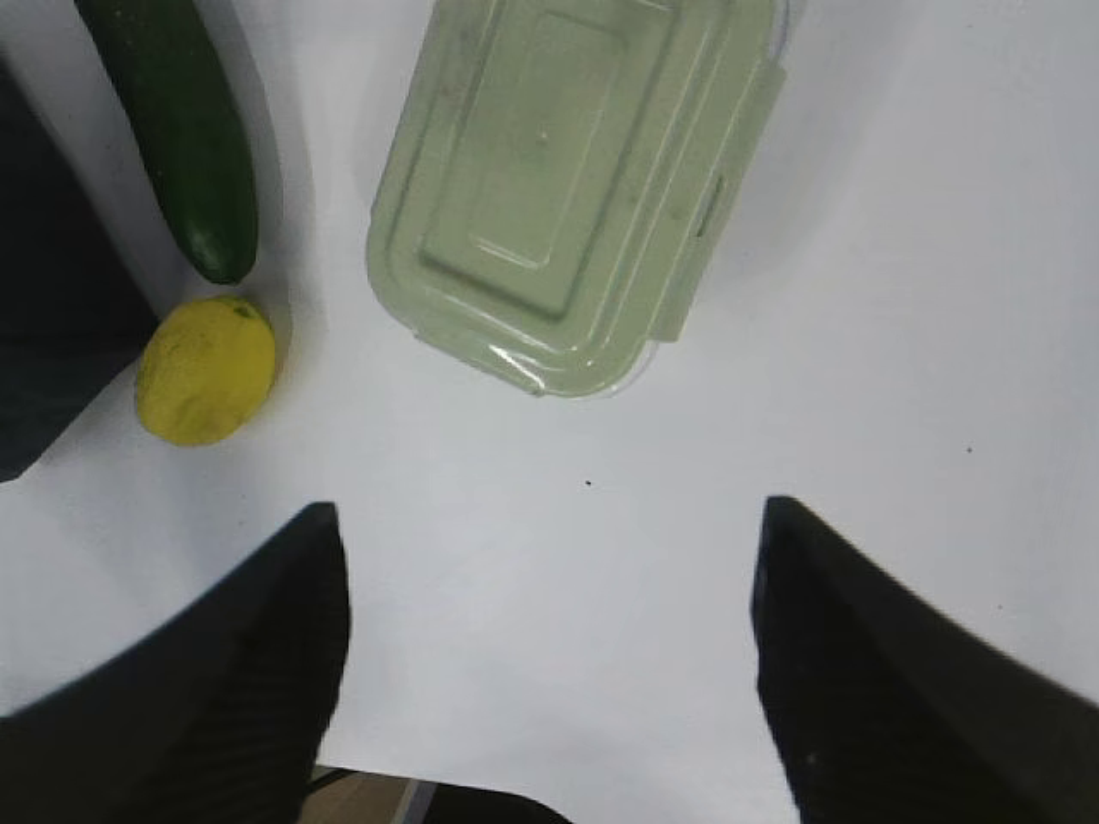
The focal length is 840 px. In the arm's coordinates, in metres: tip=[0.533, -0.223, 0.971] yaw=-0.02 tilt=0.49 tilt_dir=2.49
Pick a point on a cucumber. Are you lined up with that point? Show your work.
Cucumber: at (158, 52)
Where the gripper would land: (745, 382)
Error right in the picture ≈ -0.218 m
Error up in the picture ≈ 0.120 m
Picture right, in the arm's axes = (cos(yaw), sin(yaw)) = (cos(-0.02), sin(-0.02)) = (1.000, -0.020)
Picture up, in the arm's axes = (-sin(yaw), cos(yaw)) = (0.020, 1.000)
Move = error right × picture right + error up × picture up = -0.218 × (1.000, -0.020) + 0.120 × (0.020, 1.000) = (-0.216, 0.124) m
New position = tip + move = (0.533, -0.223) + (-0.216, 0.124) = (0.317, -0.099) m
Length of the move = √((-0.216)² + 0.124²) = 0.249 m
Lined up (within 0.02 m)? 0.249 ≥ 0.02, so no
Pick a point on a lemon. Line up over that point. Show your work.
Lemon: at (208, 361)
Where the gripper would land: (745, 382)
Error right in the picture ≈ -0.198 m
Error up in the picture ≈ 0.003 m
Picture right, in the arm's axes = (cos(yaw), sin(yaw)) = (cos(-0.02), sin(-0.02)) = (1.000, -0.020)
Picture up, in the arm's axes = (-sin(yaw), cos(yaw)) = (0.020, 1.000)
Move = error right × picture right + error up × picture up = -0.198 × (1.000, -0.020) + 0.003 × (0.020, 1.000) = (-0.198, 0.007) m
New position = tip + move = (0.533, -0.223) + (-0.198, 0.007) = (0.335, -0.216) m
Length of the move = √((-0.198)² + 0.007²) = 0.198 m
Lined up already (within 0.02 m)? 0.198 ≥ 0.02, so no
